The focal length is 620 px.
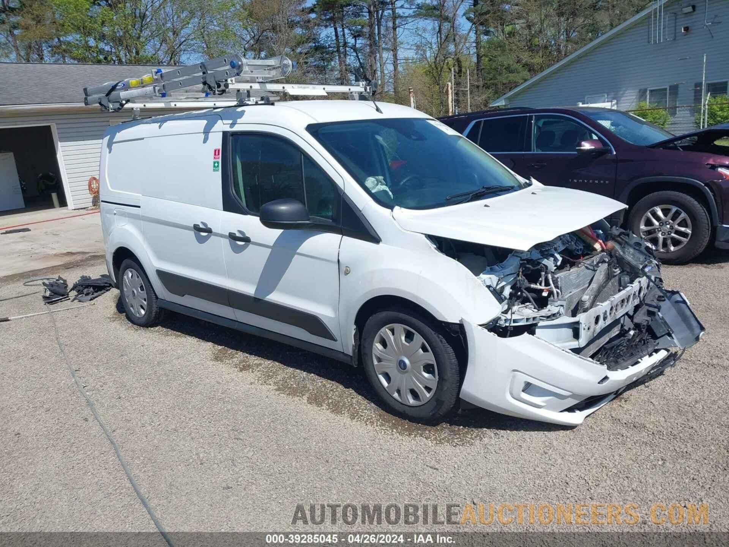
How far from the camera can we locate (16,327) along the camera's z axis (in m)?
6.71

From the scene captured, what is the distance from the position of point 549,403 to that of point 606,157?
479 centimetres

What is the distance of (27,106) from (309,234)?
15.1 m

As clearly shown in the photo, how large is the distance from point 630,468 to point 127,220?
480 centimetres

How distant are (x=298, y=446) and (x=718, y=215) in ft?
17.4

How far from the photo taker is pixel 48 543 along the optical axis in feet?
10.3

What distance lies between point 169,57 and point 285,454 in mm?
37933

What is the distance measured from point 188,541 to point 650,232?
6076 millimetres

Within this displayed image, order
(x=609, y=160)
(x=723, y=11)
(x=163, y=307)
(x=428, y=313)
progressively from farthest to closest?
(x=723, y=11) > (x=609, y=160) > (x=163, y=307) > (x=428, y=313)

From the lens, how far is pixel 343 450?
148 inches

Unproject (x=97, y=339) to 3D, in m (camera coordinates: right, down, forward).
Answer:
(-2.64, 0.65, 6.10)

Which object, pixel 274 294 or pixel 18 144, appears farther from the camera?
pixel 18 144

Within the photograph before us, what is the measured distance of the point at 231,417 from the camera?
4281 mm

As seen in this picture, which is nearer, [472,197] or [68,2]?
[472,197]

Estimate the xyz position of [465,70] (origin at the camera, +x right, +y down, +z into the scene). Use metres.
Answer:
(6.10, -12.23, 37.28)

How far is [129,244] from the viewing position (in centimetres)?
591

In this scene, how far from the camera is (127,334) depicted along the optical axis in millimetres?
6184

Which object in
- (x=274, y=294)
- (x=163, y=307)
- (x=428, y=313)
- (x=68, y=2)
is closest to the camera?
(x=428, y=313)

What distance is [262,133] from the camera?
4.62 m

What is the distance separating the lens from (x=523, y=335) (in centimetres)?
348

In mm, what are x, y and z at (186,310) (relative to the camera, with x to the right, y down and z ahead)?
(-1595, 329, 5559)

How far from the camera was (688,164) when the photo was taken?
6.80 m

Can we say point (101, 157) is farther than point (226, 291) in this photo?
Yes
